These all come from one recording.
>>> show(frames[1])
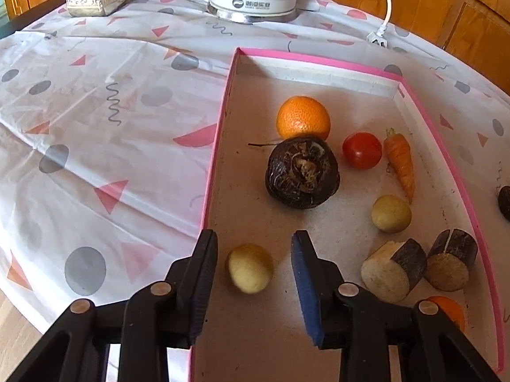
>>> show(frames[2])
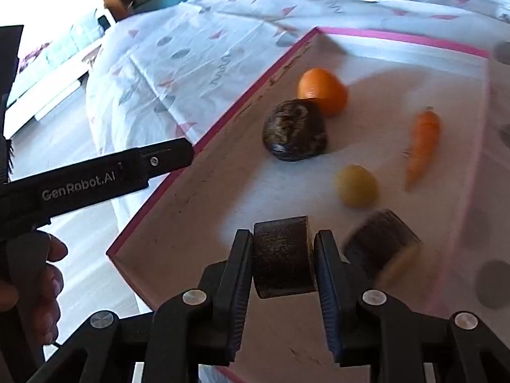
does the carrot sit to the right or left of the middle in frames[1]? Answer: Right.
